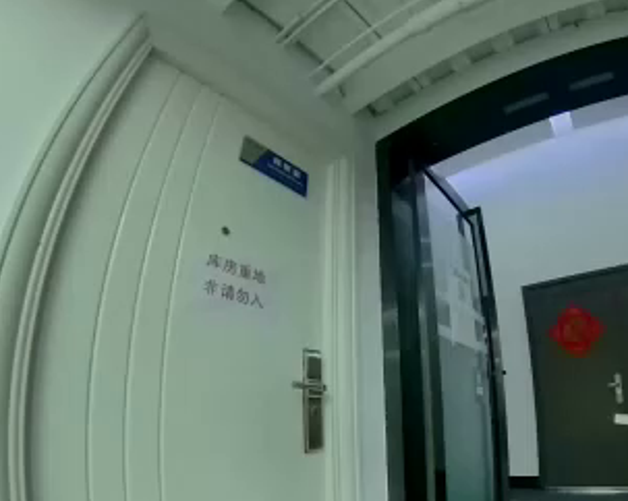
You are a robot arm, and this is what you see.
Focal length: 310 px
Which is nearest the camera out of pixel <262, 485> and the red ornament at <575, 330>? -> Pretty sure it's pixel <262, 485>.
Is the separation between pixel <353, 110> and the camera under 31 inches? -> no
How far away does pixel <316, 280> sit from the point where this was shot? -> 1146 millimeters, roughly.
